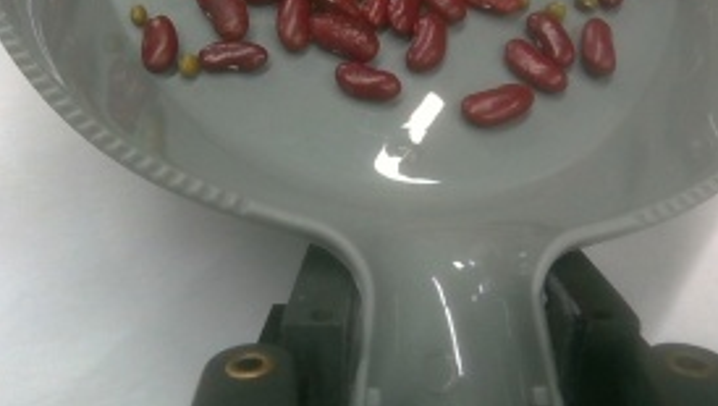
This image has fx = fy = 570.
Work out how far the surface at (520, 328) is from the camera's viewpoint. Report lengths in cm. 7.9
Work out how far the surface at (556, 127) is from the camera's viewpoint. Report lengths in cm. 12.5
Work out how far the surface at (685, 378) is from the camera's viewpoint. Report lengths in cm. 6.2
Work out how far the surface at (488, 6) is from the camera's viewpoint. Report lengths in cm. 13.6
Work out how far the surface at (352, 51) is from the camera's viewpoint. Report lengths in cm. 12.1
